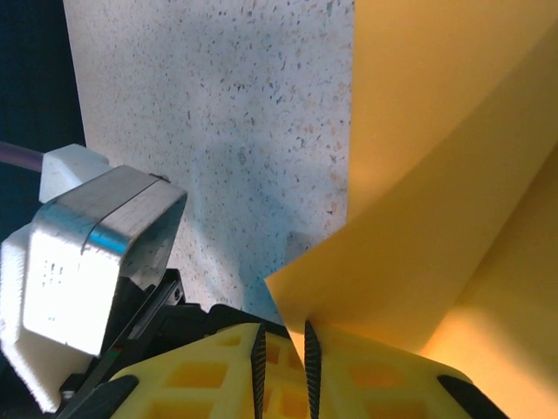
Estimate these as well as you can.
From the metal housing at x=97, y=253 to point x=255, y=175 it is 97mm.
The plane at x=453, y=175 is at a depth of 89mm.
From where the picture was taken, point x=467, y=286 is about 93mm away.
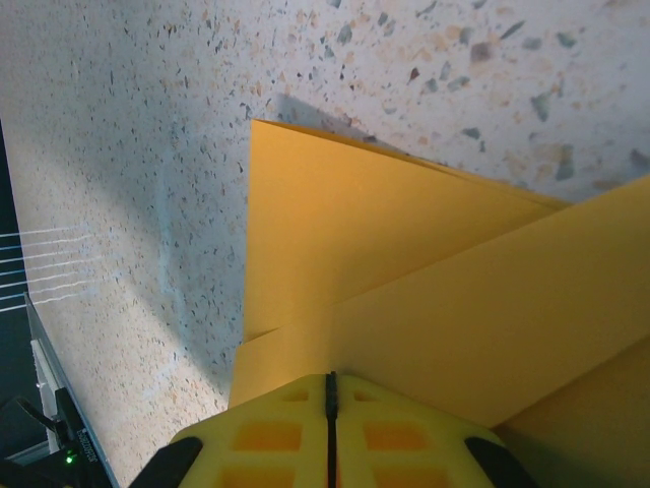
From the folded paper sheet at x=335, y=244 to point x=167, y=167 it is 92mm.
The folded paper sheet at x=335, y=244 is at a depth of 83mm.
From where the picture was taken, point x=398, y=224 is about 71mm away.
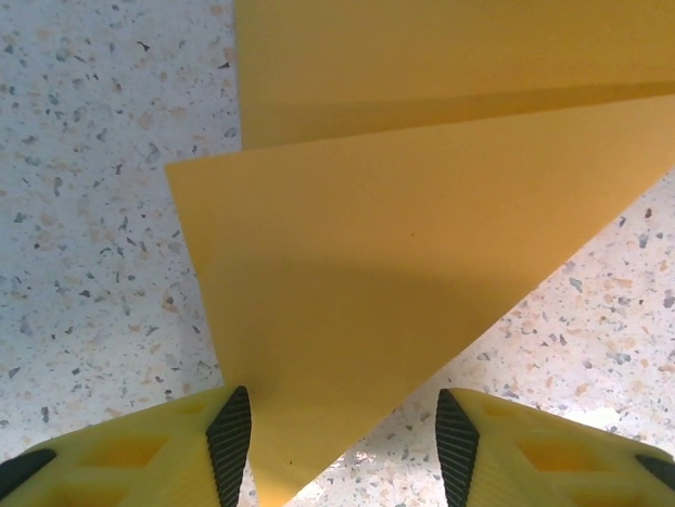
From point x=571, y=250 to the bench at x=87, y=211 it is 125mm.
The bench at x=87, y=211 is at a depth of 111mm.
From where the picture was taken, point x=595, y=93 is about 102mm away.
